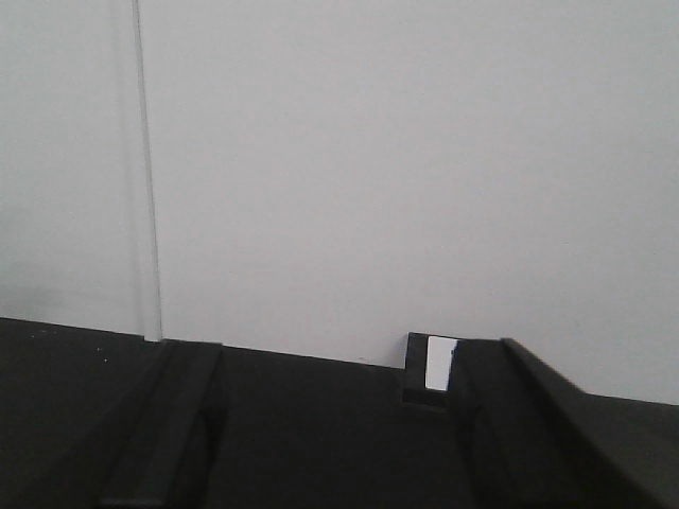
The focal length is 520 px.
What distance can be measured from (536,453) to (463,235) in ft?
2.331

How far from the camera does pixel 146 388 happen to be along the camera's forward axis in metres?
0.097

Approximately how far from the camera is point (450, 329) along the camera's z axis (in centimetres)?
82.2

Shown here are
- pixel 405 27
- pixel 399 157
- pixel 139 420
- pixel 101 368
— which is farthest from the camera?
pixel 101 368

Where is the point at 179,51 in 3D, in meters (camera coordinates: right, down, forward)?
(-0.231, -0.273, 0.763)

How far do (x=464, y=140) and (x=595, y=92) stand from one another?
173 mm

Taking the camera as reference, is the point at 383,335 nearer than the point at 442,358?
No

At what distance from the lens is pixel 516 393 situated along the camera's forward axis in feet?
0.315

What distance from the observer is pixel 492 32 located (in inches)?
27.05

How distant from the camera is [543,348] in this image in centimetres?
80.3

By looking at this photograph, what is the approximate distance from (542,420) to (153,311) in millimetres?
886

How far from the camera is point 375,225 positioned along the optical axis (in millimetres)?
792

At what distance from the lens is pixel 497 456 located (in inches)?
3.30

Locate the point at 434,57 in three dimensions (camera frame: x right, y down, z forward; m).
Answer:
(0.128, -0.245, 0.707)

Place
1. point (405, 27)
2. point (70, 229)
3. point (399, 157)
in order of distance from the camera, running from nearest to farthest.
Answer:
point (405, 27)
point (399, 157)
point (70, 229)

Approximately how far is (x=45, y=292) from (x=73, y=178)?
0.226m

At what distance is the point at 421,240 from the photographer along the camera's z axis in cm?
78.6

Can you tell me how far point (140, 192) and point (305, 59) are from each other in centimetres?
33.7

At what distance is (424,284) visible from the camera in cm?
80.7

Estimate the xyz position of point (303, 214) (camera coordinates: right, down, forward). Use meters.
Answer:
(-0.055, -0.038, 0.807)

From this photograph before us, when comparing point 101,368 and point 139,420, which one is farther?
point 101,368

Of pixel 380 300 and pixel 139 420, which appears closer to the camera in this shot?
pixel 139 420

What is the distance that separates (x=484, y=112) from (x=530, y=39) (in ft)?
0.345
